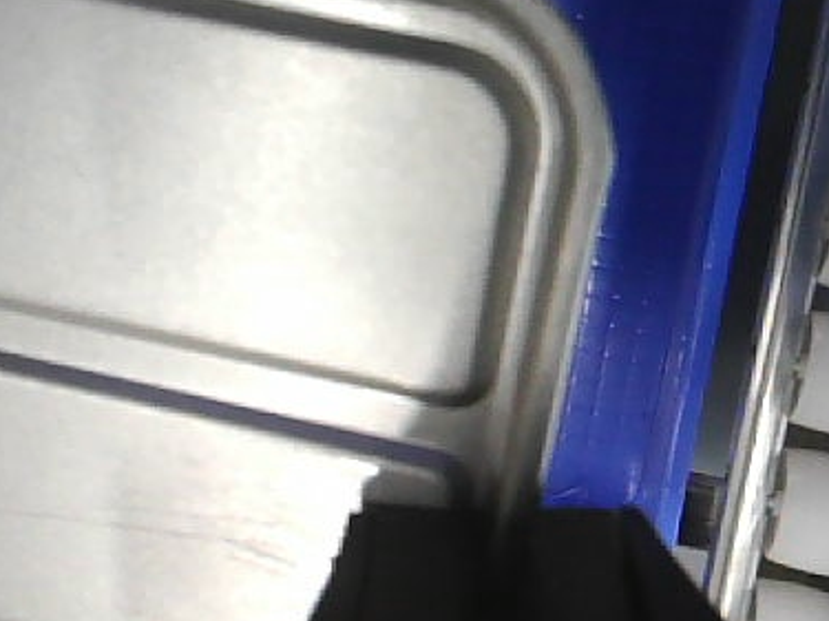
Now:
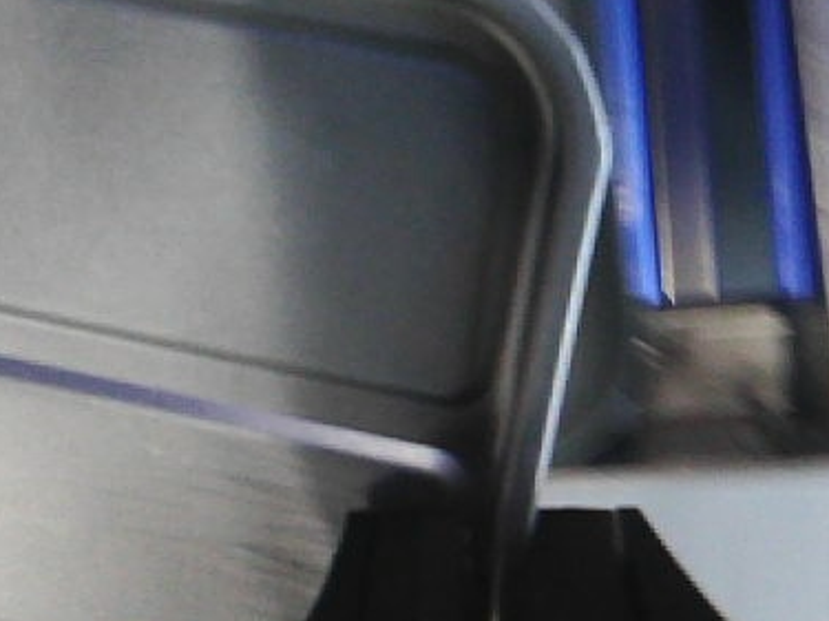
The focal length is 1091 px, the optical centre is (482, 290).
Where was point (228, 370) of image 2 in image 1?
[233, 364]
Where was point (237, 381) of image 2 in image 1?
[241, 375]
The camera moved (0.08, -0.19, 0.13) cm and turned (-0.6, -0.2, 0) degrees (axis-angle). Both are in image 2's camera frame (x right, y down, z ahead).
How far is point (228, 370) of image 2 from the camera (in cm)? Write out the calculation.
Same point in image 1: (233, 364)
Lens distortion: small
Corrected for the turn = (233, 364) rotated by (0.6, 0.2, 0) degrees = (237, 352)
Disparity in y = 352 − 370 = -18 px
Pixels from centre = 352 − 290 = 62 px
Depth = (focal length × move down − pixels from centre × move ahead) ÷ disparity = (1091 × (-0.19) − 62 × 0.13) ÷ (-18) = (-207.29 − 8.06) ÷ (-18) = -215.35 ÷ (-18) = 12.0 cm
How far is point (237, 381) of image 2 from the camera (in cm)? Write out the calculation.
Same point in image 1: (241, 375)
Lens distortion: small
Corrected for the turn = (241, 375) rotated by (0.6, 0.2, 0) degrees = (245, 363)
Disparity in y = 363 − 381 = -18 px
Pixels from centre = 363 − 290 = 73 px
Depth = (focal length × move down − pixels from centre × move ahead) ÷ disparity = (1091 × (-0.19) − 73 × 0.13) ÷ (-18) = (-207.29 − 9.49) ÷ (-18) = -216.78 ÷ (-18) = 12.0 cm
